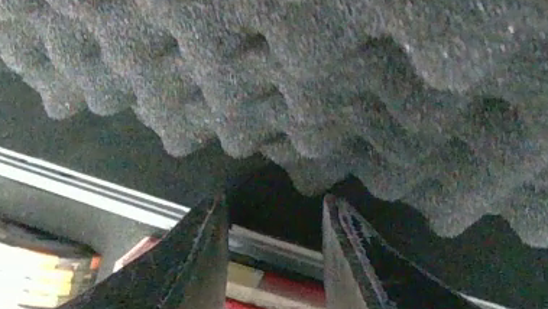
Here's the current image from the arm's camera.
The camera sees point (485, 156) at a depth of 3.9 inches.
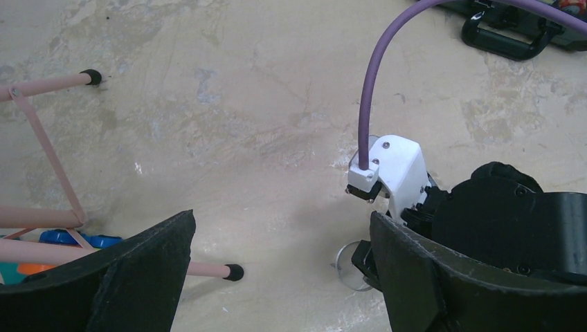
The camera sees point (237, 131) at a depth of 16.3 inches.
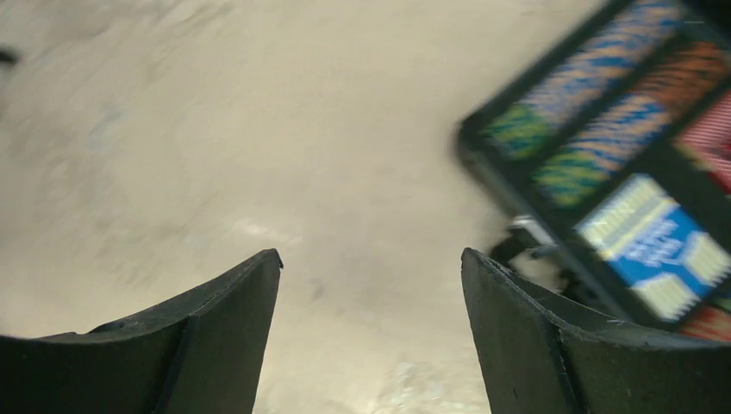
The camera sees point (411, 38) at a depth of 15.0 inches.
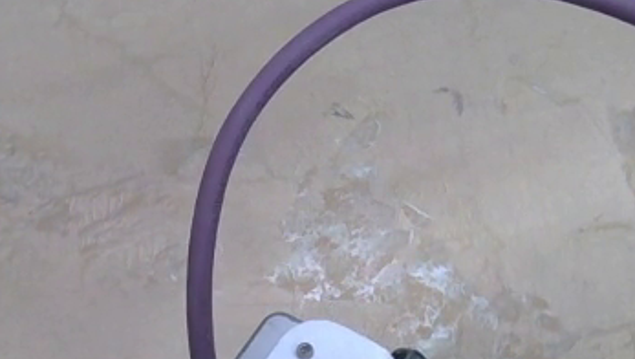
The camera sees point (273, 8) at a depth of 18.8 inches.
